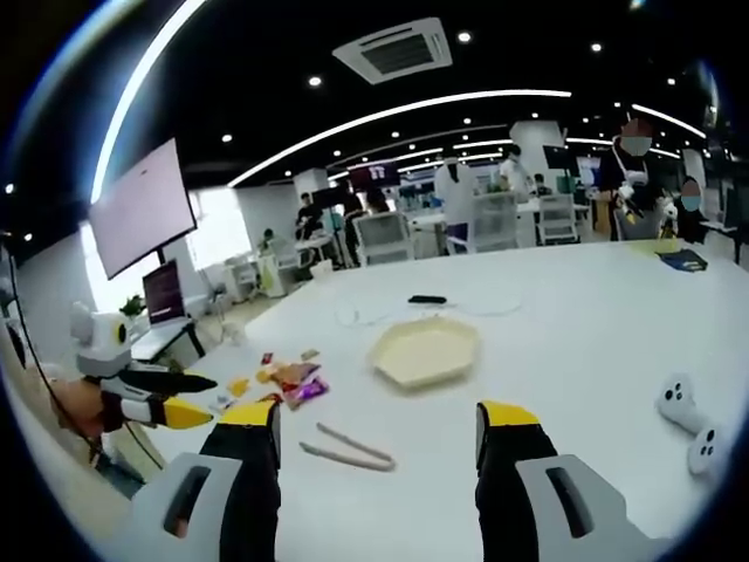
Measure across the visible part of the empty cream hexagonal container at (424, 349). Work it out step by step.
Real size ≈ 21.0 cm
Edge pixels: (370, 364), (479, 340)
Size in pixels = √((479 − 370)² + (364 − 340)²) = 112 px
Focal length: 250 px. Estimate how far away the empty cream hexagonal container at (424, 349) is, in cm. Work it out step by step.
Distance from the camera = focal length × real size / size in pixels = 250 × 21.0 / 112 = 46.9 cm
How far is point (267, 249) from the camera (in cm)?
402.6
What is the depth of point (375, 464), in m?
0.26
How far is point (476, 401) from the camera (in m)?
0.33
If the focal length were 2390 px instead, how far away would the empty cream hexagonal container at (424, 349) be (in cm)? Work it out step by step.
Distance from the camera = focal length × real size / size in pixels = 2390 × 21.0 / 112 = 448.1 cm
